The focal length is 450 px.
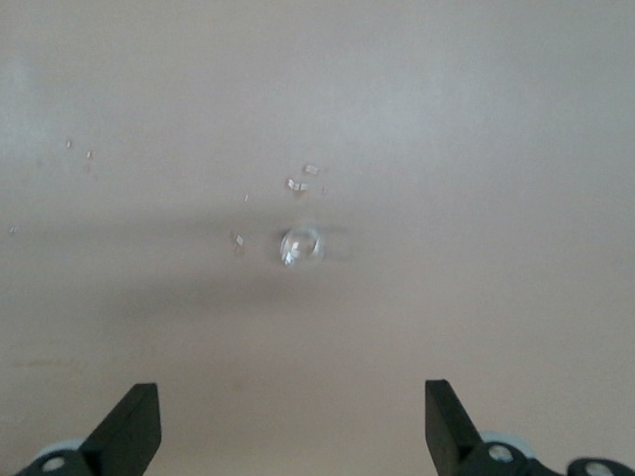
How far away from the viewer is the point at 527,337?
2.119ft

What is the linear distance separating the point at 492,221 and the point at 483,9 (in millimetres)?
279

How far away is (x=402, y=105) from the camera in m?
0.592

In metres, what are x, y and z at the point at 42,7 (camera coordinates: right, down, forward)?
(-0.353, -0.296, 0.570)

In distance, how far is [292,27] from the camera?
0.576m

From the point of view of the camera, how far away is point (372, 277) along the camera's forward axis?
2.066 feet

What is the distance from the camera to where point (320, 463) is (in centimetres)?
67.6

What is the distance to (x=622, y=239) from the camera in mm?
622

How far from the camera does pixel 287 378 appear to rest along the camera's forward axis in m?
0.653

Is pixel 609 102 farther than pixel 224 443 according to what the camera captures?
No

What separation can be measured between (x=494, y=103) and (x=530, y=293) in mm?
270

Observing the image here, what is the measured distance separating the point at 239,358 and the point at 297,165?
285mm

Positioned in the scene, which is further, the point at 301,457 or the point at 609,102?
the point at 301,457

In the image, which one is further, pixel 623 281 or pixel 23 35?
pixel 623 281

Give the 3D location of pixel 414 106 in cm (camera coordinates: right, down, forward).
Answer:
(12.9, -17.4, 59.2)

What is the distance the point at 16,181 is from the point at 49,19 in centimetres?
21.7

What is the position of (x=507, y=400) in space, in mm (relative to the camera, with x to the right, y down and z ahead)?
(278, 239, 662)

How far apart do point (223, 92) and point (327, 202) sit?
0.654ft

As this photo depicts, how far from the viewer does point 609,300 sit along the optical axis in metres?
0.637

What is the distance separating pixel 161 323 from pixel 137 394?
0.529 m

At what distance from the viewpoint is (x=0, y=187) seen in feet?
1.992
